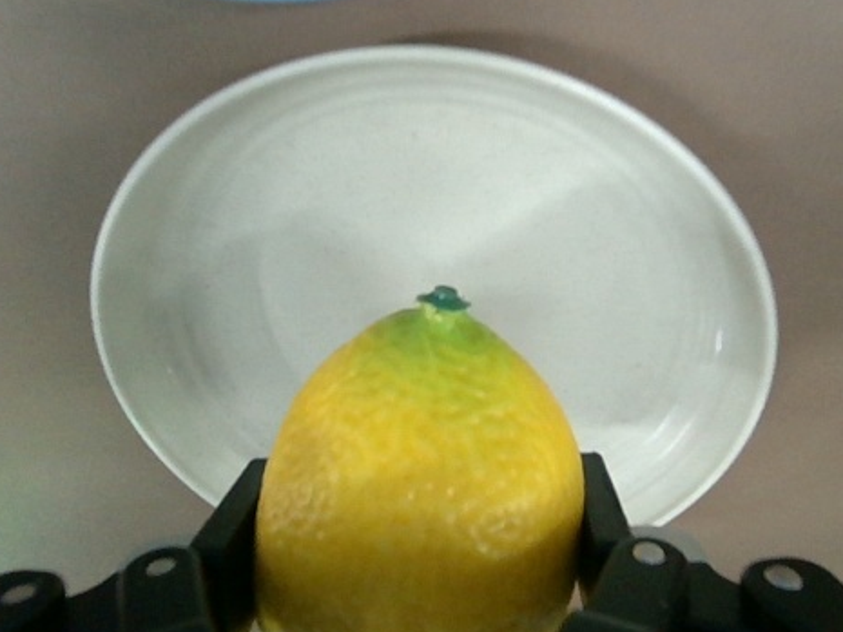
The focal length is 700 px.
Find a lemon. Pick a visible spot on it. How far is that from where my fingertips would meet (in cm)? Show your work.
Where the fingertips would meet: at (426, 480), depth ≈ 16.4 cm
Lemon: at (421, 498), depth ≈ 11.4 cm
Ahead = object depth - fingertip depth = 11.4 - 16.4 = -5.0 cm
Right of the fingertips ≈ 0.3 cm
Down from the fingertips ≈ -1.5 cm
Straight-line distance = √(ahead² + right² + down²) = √((-5.0)² + 0.3² + (-1.5)²) = 5.2 cm
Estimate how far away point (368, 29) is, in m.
0.183
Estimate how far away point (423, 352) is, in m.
0.133
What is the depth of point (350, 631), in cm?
11.1
